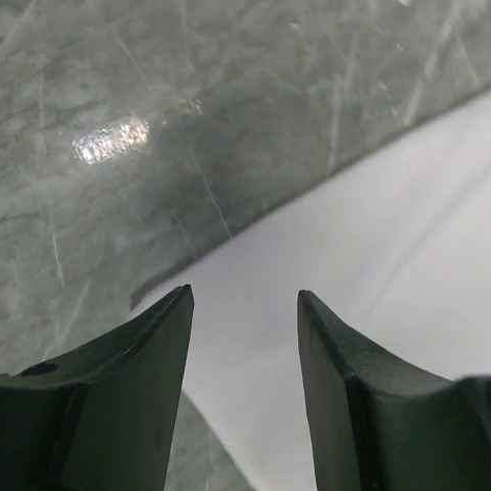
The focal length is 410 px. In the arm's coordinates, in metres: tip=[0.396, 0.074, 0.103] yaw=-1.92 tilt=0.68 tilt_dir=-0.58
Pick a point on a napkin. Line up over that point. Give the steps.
Napkin: at (447, 258)
Spot straight below the gripper: (223, 247)
Error right in the picture ≈ 0.148 m
Error up in the picture ≈ -0.013 m
Picture right, in the arm's axes = (cos(yaw), sin(yaw)) = (cos(-1.92), sin(-1.92)) = (-0.342, -0.940)
Picture up, in the arm's axes = (-sin(yaw), cos(yaw)) = (0.940, -0.342)
Move = error right · picture right + error up · picture up = 0.148 · (-0.342, -0.940) + (-0.013) · (0.940, -0.342) = (-0.063, -0.135) m
New position = tip + move = (0.396, 0.074) + (-0.063, -0.135) = (0.333, -0.061) m
Distance to move = √((-0.063)² + (-0.135)²) = 0.149 m
Lined up to begin with (within 0.02 m)? 0.149 ≥ 0.02, so no
